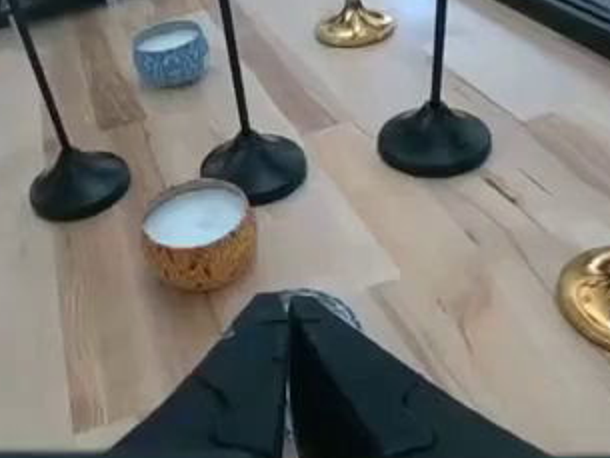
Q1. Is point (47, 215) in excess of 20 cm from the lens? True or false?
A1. true

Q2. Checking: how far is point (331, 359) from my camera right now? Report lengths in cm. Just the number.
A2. 8.0

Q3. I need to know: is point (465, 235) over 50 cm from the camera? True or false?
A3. false

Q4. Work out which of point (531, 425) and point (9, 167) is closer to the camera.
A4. point (531, 425)

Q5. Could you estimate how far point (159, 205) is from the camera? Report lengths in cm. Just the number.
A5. 34.3

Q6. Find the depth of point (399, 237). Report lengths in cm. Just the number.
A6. 35.6

